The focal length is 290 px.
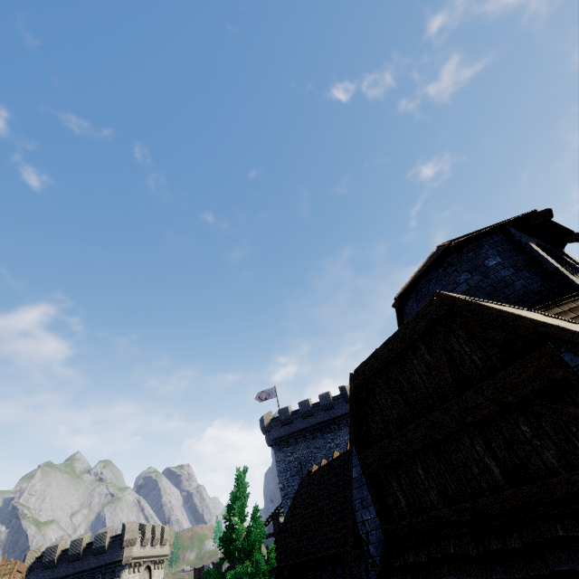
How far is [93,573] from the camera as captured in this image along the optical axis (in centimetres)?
2927

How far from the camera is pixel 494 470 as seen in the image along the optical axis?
13.6 ft

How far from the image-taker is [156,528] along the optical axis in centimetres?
3491

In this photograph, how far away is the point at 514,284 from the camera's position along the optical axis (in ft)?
24.7

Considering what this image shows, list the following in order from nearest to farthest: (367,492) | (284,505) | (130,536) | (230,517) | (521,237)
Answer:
(367,492)
(521,237)
(230,517)
(284,505)
(130,536)

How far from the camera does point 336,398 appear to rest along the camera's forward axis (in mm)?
32469

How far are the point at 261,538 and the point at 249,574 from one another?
1380 mm

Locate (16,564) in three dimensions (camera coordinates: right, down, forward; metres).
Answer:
(-14.95, 15.10, 15.87)

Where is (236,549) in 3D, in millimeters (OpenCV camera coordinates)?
(-2075, 10199, 11352)

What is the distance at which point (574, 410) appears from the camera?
348cm

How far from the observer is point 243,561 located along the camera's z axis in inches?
458

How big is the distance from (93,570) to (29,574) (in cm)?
667

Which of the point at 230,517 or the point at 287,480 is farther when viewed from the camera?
the point at 287,480

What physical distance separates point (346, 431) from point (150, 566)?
93.1 feet

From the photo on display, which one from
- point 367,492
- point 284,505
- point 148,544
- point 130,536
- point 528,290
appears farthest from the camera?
point 148,544

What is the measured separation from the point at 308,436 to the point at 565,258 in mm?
29144

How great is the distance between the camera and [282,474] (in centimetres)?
3044

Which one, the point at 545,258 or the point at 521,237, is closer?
the point at 545,258

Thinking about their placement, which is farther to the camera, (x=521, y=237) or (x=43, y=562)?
(x=43, y=562)

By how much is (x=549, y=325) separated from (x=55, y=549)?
46.8m

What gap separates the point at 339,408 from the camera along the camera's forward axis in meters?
31.8

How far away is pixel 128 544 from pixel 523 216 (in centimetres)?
4329

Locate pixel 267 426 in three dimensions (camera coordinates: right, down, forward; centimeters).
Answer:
(-253, 1567, 3309)
